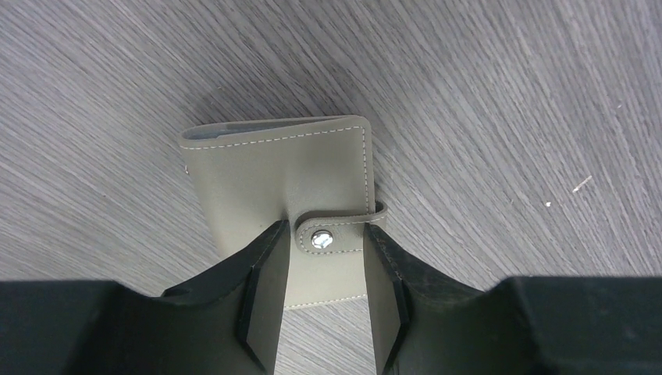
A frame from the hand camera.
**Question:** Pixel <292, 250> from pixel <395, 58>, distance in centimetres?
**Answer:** Estimated: 9.8 centimeters.

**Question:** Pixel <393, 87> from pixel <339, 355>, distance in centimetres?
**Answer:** Estimated: 19.1 centimeters.

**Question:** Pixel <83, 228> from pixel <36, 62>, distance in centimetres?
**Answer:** Estimated: 8.2 centimeters.

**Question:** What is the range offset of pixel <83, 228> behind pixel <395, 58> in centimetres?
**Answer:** Looks like 3.8 centimeters.

